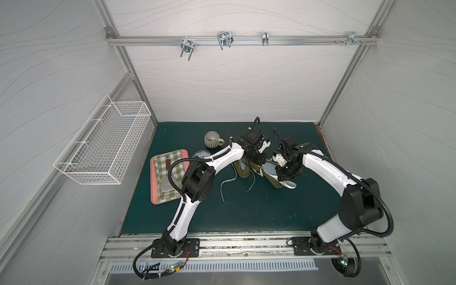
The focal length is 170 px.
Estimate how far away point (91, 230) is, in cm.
68.7
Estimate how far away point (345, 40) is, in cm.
80.3
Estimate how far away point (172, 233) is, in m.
0.635
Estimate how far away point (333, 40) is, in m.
0.817
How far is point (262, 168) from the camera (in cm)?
90.9
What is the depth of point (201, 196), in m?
0.561
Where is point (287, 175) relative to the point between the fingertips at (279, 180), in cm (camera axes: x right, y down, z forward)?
0.9, -4.2, -9.6
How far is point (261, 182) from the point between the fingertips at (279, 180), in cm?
11.0
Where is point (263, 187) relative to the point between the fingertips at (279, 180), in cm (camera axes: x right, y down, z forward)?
-6.6, 5.8, 7.1
